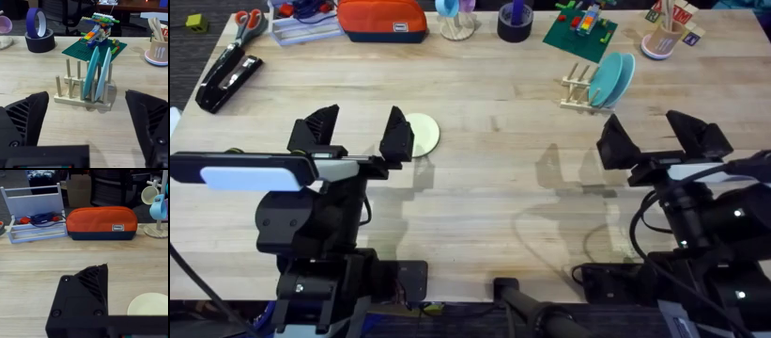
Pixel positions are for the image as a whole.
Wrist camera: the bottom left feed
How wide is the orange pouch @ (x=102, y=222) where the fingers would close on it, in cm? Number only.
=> 10.5
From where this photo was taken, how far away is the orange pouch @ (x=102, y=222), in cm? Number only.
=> 54.1
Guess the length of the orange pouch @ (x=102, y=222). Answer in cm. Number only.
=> 23.4
